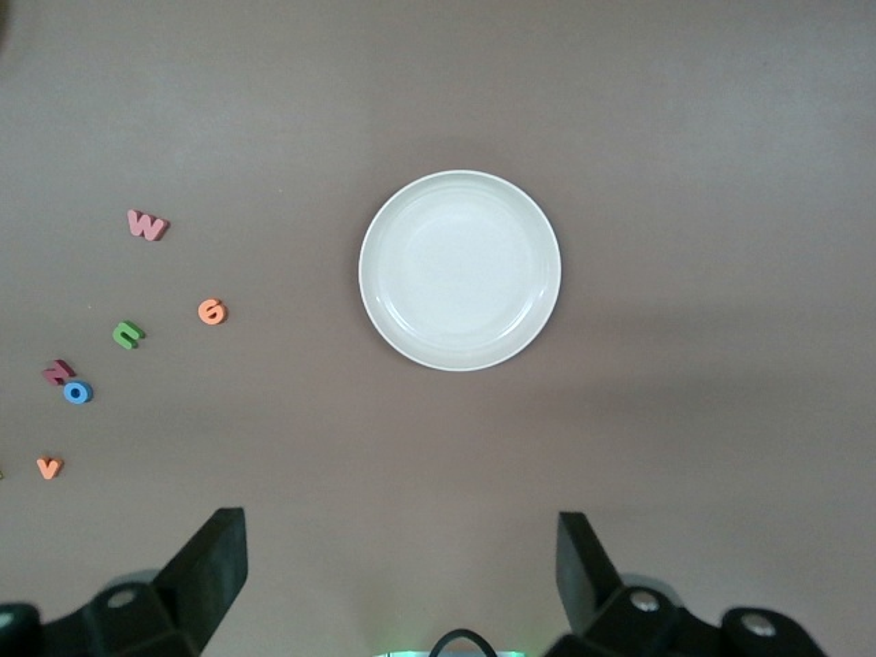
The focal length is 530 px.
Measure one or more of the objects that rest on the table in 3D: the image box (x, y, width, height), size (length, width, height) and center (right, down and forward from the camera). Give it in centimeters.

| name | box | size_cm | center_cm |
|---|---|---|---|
| white plate | [359, 171, 202, 200] | [19.4, 19.4, 1.9] | [2.2, -5.5, 53.5] |

